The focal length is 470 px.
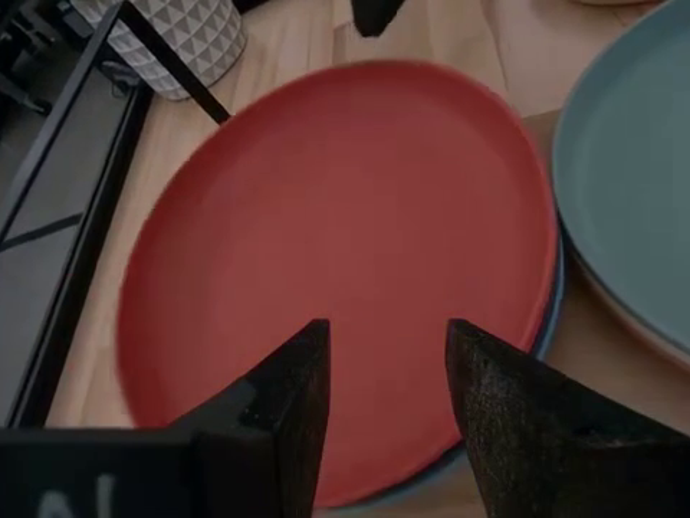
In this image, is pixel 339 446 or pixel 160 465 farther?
pixel 339 446

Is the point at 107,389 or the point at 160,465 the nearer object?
the point at 160,465

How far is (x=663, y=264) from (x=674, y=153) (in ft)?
0.17

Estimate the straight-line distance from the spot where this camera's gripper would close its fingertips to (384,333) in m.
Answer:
0.08

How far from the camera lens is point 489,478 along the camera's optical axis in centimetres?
8.2

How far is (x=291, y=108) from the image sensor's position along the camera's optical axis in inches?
9.29

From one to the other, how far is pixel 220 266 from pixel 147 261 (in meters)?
0.04

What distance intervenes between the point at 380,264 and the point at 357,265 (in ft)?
0.04

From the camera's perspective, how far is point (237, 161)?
247mm

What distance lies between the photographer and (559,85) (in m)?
0.29

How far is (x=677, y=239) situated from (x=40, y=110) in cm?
356.4

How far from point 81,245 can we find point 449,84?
366mm

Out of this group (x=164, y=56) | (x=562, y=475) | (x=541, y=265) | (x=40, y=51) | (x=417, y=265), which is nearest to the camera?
(x=562, y=475)

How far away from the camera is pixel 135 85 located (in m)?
0.54

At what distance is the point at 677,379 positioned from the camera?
15.6 centimetres

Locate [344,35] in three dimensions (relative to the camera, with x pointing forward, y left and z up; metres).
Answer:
(0.432, 0.001, 0.207)

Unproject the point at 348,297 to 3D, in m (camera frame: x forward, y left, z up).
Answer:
(0.200, -0.002, -0.016)

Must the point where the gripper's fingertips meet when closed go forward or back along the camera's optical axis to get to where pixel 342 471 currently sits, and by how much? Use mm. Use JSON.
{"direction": "forward", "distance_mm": 50}

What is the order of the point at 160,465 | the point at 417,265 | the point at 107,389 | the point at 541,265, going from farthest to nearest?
1. the point at 107,389
2. the point at 417,265
3. the point at 541,265
4. the point at 160,465

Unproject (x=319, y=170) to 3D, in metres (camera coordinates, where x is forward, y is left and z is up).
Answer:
(0.230, 0.012, 0.043)

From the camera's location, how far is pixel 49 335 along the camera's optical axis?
372mm

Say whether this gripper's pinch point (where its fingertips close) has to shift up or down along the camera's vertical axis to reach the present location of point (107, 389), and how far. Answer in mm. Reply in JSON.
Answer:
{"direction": "down", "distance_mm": 72}

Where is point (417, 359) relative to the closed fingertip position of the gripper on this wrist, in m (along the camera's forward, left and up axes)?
(0.062, -0.015, -0.017)

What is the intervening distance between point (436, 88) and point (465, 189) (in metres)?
0.05

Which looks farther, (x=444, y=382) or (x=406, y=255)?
(x=406, y=255)

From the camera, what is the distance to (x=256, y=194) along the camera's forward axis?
24.1 centimetres

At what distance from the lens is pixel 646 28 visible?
7.37 inches
